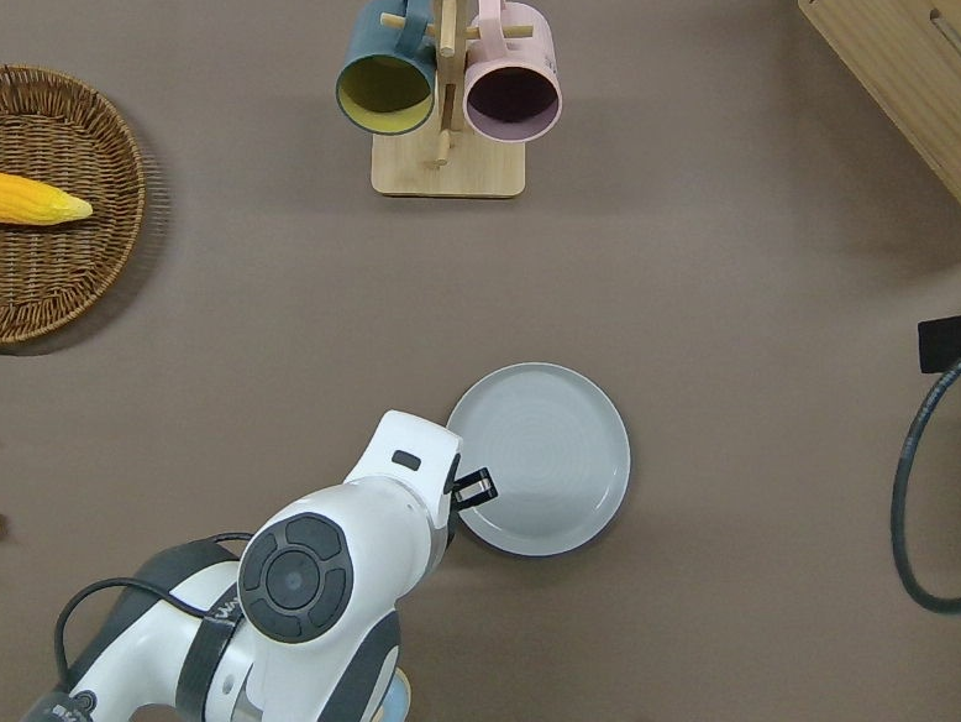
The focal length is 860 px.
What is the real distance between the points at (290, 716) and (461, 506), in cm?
23.9
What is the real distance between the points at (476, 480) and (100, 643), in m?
0.32
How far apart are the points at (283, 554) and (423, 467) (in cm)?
15.4
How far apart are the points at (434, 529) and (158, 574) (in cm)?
18.4
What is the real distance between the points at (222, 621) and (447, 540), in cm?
19.8
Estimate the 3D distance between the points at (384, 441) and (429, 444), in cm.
3.4
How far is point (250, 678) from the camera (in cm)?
51.3
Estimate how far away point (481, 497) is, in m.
0.74
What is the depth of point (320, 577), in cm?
48.4
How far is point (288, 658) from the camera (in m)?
0.49
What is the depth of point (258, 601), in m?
0.49
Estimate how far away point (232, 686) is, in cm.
51.9
